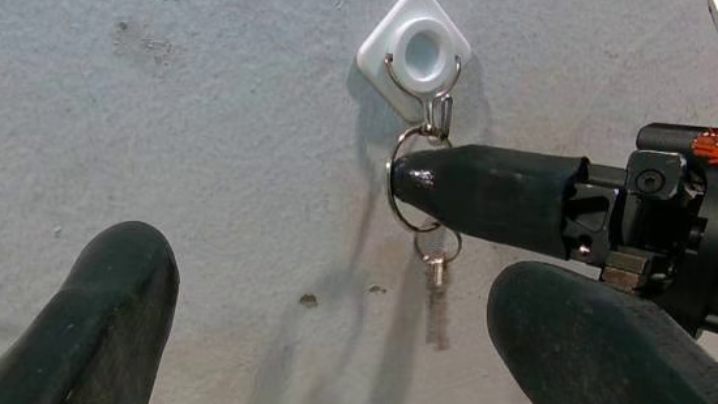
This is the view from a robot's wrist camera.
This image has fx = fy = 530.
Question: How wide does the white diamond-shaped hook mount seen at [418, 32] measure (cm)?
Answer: Roughly 3.7 cm

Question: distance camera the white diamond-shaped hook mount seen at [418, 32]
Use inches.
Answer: Roughly 8.2 in

